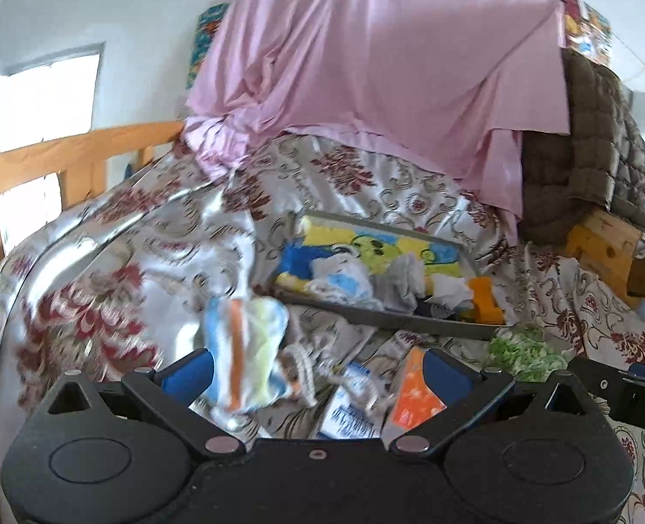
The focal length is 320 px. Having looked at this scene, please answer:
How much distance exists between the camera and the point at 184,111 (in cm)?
105.3

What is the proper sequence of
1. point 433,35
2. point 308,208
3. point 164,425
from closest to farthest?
point 164,425
point 308,208
point 433,35

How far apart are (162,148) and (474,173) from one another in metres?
0.885

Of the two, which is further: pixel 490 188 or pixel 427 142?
pixel 427 142

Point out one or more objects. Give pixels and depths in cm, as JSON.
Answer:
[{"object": "grey tray", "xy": [400, 318], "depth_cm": 42.5}]

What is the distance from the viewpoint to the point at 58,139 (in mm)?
328

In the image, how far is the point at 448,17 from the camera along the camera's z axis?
86.9 cm

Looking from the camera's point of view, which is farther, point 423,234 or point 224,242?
point 423,234

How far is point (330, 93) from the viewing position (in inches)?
38.15

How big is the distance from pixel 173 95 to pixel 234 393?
1.229m

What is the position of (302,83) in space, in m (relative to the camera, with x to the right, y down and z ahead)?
(-0.063, -0.590, 0.957)

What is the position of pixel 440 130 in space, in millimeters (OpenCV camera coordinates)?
(403, -453, 1003)

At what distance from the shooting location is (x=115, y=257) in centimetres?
29.2

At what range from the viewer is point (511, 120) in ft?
2.483

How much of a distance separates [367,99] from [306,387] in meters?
0.962

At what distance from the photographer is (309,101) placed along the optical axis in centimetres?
97.7

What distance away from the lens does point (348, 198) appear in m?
0.699

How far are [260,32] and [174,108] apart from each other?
1.460 feet
